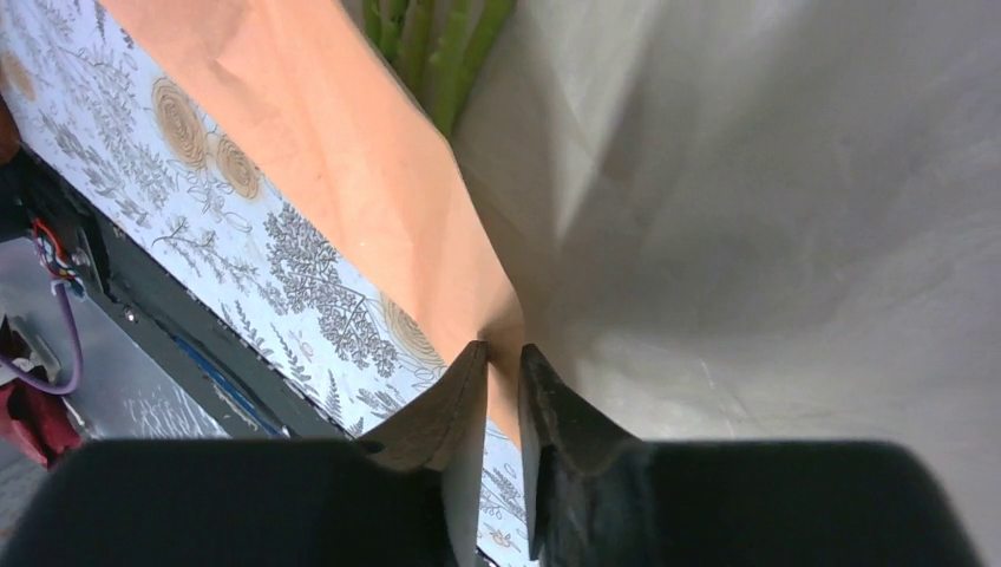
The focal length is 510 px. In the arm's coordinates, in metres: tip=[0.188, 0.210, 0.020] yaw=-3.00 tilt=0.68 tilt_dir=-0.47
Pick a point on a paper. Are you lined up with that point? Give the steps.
Paper: pixel (273, 62)
Going straight down, the gripper lands at: (508, 347)
Gap right in the picture ≈ -0.089 m
Gap up in the picture ≈ 0.074 m
Picture right, in the arm's axes = (cos(yaw), sin(yaw)) = (cos(-3.00), sin(-3.00)) = (-0.990, -0.141)
Picture up, in the arm's axes = (-sin(yaw), cos(yaw)) = (0.141, -0.990)
Move = gap right × picture right + gap up × picture up = -0.089 × (-0.990, -0.141) + 0.074 × (0.141, -0.990) = (0.099, -0.061) m
New position = tip + move = (0.188, 0.210) + (0.099, -0.061) = (0.287, 0.149) m
Length of the move = √(0.099² + (-0.061)²) = 0.116 m
Lined up (within 0.02 m)? 0.116 ≥ 0.02, so no
